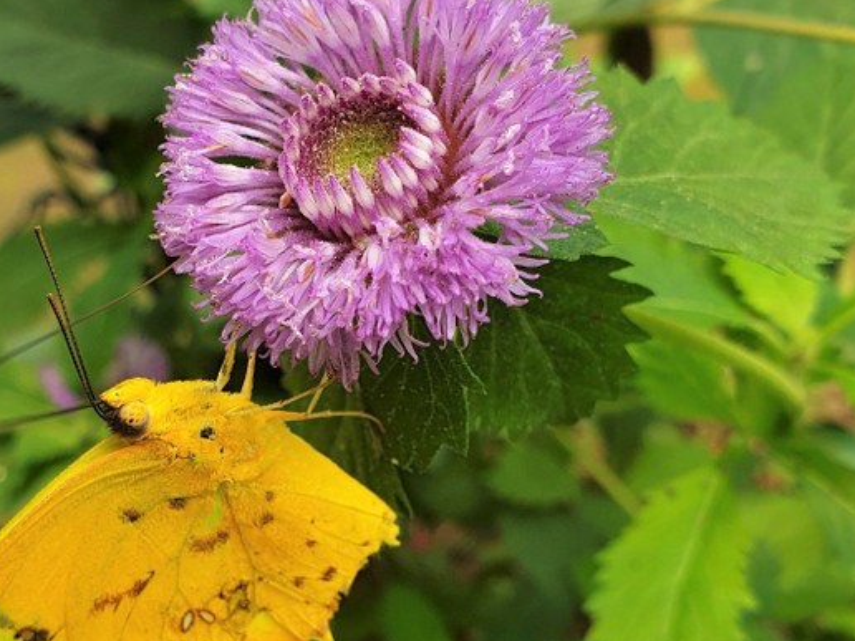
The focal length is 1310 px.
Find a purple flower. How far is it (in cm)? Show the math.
Pixel: (376, 156)
Endpoints: (198, 285), (555, 24)
Apparent span = sqrt((555 - 198)**2 + (285 - 24)**2) = 442 px
Actual span ~ 4.6 cm
Depth = focal length * actual span / apparent span = 1310 * 4.6 / 442 = 13.6 cm
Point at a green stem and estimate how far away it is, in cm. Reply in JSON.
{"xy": [799, 30], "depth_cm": 19.7}
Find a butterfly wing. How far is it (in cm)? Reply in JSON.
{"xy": [24, 615], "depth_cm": 13.3}
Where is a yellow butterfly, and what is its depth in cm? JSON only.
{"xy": [148, 582], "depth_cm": 13.5}
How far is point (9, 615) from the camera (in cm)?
13.2
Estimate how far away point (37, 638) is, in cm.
13.4
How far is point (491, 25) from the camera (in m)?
0.133
